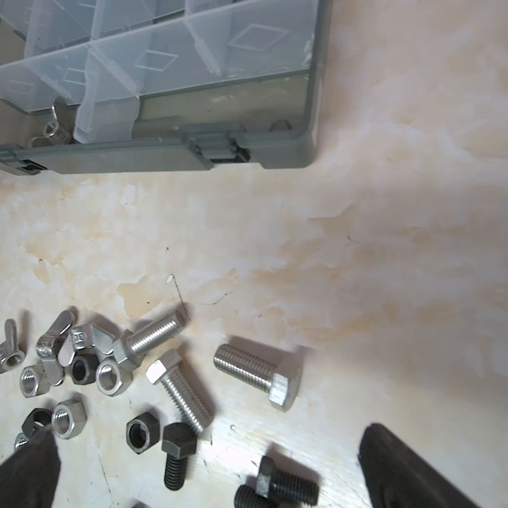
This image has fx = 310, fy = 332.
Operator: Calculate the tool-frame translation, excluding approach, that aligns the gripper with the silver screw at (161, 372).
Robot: It's 2.9 cm to the left and 5.7 cm down.
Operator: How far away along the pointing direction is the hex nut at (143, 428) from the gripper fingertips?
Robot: 8.8 cm more.
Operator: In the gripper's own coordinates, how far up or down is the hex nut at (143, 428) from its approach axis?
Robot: The gripper's vertical error to the hex nut at (143, 428), expressed in its own frame, is 10.9 cm down.
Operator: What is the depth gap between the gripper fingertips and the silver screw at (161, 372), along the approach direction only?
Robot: Roughly 8.6 cm.
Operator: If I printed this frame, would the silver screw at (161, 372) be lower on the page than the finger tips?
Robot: No.
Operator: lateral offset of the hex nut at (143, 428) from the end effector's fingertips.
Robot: Maybe 4.6 cm to the left.
